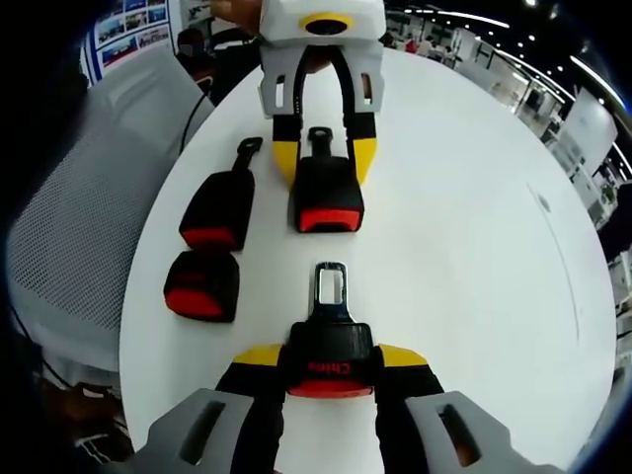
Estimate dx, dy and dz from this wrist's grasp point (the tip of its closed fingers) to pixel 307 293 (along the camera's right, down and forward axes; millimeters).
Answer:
(-15, -25, 24)

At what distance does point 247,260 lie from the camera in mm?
160

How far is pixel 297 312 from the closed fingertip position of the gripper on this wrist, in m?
0.030

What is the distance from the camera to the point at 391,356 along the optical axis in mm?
87

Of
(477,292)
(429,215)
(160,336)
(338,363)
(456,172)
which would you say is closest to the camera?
(338,363)

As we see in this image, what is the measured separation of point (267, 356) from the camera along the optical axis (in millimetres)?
87

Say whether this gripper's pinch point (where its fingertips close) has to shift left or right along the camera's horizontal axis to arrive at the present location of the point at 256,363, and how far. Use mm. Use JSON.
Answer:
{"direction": "left", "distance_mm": 34}

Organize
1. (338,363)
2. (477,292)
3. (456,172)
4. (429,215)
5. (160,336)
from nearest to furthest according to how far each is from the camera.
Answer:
(338,363) < (160,336) < (477,292) < (429,215) < (456,172)

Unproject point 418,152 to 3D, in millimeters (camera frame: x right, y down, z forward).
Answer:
(127, -121, 239)

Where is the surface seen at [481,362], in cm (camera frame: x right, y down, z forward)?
(13.8, 10.3, 11.9)

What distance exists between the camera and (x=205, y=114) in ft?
0.967

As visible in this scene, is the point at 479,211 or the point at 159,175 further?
the point at 159,175

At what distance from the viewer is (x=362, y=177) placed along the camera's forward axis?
0.183m

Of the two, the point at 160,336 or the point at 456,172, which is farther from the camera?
the point at 456,172

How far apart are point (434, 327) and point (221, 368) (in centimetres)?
16.3

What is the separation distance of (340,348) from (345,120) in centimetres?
17.0

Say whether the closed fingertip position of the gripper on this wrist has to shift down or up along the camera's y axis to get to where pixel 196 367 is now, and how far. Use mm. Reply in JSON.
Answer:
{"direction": "down", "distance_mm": 32}

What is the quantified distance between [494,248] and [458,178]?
0.103 metres

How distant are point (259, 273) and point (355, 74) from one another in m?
0.177

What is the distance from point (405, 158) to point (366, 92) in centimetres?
11.4

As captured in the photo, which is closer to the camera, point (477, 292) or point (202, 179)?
point (477, 292)

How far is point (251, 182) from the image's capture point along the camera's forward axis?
0.583 ft

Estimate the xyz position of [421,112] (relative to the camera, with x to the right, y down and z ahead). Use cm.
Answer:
(19.0, -25.4, 31.2)

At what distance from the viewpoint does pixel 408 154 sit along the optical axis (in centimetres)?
23.4

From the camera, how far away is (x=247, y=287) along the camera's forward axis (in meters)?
0.150

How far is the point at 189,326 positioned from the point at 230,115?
0.326m

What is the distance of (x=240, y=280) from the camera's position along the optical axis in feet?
0.498
